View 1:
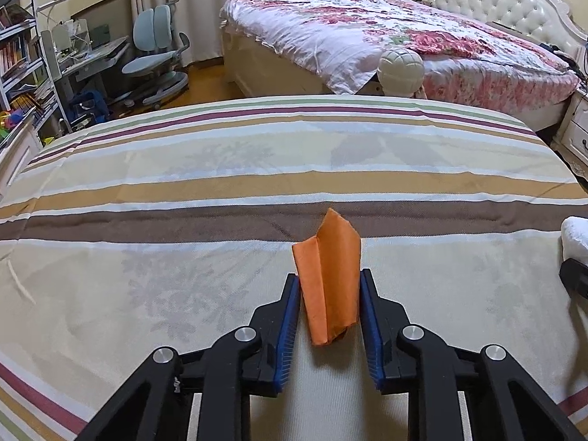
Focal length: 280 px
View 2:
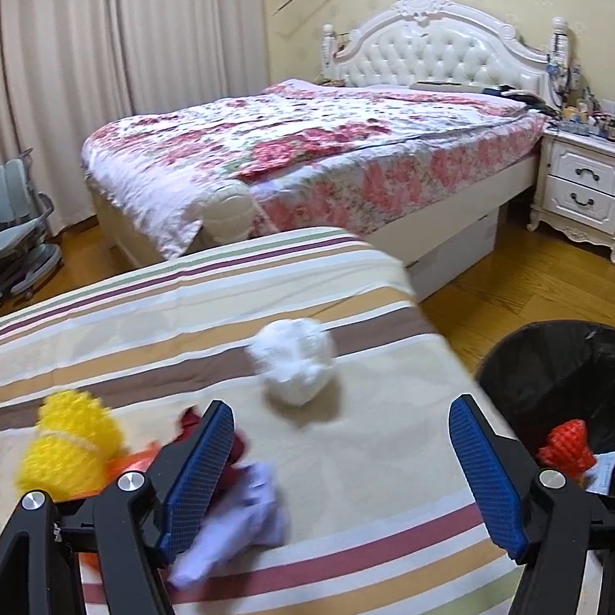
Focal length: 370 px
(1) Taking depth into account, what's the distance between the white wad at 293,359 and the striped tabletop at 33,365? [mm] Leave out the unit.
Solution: 256
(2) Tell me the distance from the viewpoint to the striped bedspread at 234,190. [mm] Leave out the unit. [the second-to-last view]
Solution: 184
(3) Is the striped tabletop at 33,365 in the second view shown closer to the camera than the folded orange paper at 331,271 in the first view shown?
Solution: no
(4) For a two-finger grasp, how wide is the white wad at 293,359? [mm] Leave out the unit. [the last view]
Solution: 46
